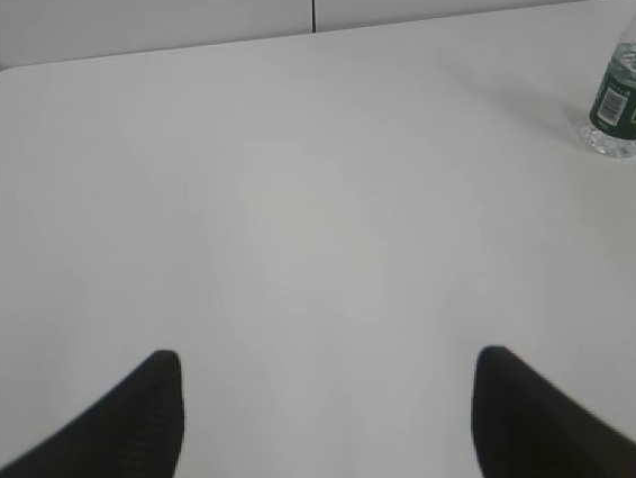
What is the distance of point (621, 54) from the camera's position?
48.2 cm

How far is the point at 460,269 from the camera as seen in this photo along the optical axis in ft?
1.455

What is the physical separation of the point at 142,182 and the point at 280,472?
305 millimetres

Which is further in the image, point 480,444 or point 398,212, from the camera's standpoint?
point 398,212

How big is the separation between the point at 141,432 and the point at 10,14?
0.681 m

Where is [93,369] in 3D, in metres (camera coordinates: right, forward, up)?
(-0.159, 0.397, -0.093)

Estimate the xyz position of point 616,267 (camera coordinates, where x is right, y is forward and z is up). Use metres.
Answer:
(0.234, 0.439, -0.022)

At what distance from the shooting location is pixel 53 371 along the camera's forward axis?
15.64 inches

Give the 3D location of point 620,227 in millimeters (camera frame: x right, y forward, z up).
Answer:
(252, 466, 10)

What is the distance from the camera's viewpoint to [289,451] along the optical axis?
353mm

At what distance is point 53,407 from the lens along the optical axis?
0.379m

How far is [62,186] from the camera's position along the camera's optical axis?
1.733 ft

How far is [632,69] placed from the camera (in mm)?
474

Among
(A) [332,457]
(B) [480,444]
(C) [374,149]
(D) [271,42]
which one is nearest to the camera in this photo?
(B) [480,444]

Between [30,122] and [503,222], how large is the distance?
0.499 m

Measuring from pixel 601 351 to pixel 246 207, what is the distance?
0.303m

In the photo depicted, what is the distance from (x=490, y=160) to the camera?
0.530m

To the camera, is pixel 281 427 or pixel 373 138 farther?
pixel 373 138

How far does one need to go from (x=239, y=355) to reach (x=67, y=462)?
1.069 ft

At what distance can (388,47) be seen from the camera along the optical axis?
2.214 feet

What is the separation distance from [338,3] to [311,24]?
0.041m

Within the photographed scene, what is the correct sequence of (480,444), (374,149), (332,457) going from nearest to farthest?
1. (480,444)
2. (332,457)
3. (374,149)

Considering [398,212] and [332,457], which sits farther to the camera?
[398,212]
